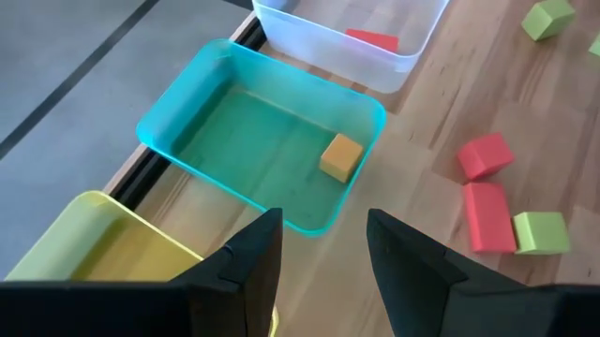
### What's the camera-distance offset of the spot at x=63, y=187 beyond the spot at x=108, y=207? (in mm)
989

### From the camera, how far is the teal bin at x=187, y=122? (in mm)
309

### Tell me the distance from the camera to the spot at x=397, y=235. (in mm)
83

### Find the depth of the spot at x=403, y=227. (in mm)
90

### The spot at x=221, y=216 — depth? (in mm)
289

### What depth would a depth sensor at the camera report for the spot at x=352, y=241? (in mm)
272

